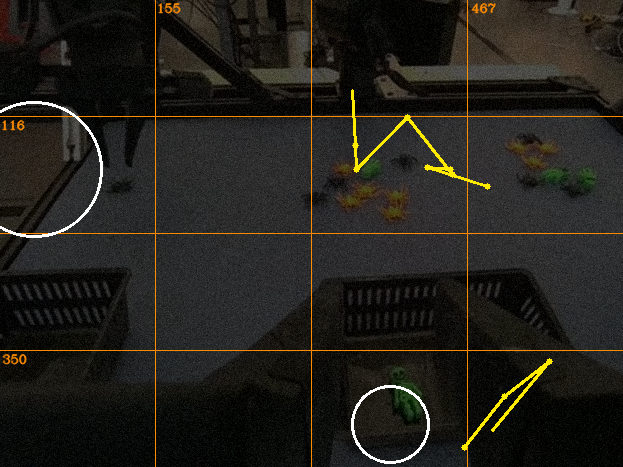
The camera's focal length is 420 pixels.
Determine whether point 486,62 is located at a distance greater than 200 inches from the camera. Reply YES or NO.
NO
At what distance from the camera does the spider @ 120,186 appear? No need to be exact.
About 19 inches from the camera.
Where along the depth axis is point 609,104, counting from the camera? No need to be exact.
Looks like 23 inches.
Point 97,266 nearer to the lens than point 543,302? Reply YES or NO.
NO
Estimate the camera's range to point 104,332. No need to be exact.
I'd say 11 inches.
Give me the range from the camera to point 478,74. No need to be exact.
27 inches.
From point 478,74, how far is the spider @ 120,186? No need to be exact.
Approximately 23 inches.
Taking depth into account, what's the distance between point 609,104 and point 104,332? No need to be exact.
Approximately 27 inches.
